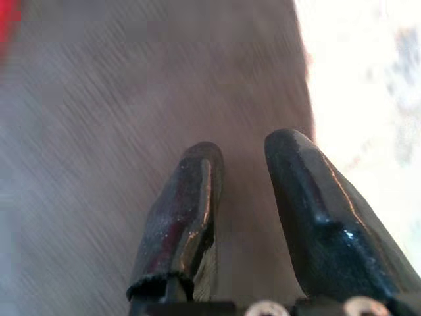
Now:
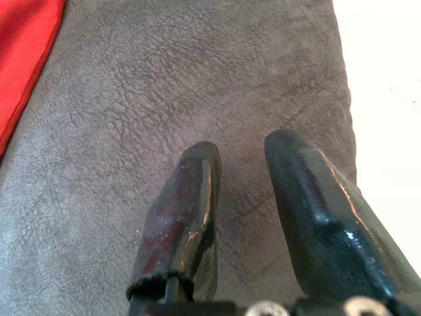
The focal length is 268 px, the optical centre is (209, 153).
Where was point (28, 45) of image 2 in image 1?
out of view
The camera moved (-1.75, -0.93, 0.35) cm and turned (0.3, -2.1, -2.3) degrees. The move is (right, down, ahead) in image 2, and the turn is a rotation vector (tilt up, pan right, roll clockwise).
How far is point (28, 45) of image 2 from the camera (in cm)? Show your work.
Match in image 1: out of view, so can't triangulate
Depth by eye: about 14.8 cm
